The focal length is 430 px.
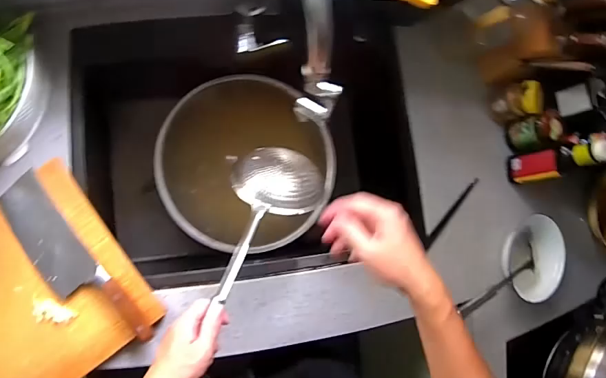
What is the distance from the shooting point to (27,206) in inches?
21.87

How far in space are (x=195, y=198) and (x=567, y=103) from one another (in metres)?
0.753

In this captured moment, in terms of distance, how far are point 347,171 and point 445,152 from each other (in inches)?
10.11

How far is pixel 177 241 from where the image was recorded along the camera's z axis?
0.795m

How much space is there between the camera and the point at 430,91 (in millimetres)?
784

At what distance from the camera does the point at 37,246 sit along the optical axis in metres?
0.552

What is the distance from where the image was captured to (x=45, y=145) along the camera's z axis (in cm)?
58.4

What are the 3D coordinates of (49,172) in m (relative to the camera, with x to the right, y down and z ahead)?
(-0.390, -0.023, 0.573)

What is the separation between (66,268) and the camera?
0.560 m

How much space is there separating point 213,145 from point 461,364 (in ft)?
1.777

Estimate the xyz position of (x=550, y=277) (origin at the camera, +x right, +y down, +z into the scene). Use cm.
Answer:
(52.2, 18.9, 77.3)

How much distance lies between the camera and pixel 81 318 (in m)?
0.556

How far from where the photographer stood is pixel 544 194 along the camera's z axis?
839 millimetres

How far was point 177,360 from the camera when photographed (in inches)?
17.86

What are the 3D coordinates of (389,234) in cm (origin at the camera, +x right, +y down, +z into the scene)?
(9.4, 5.0, 45.8)
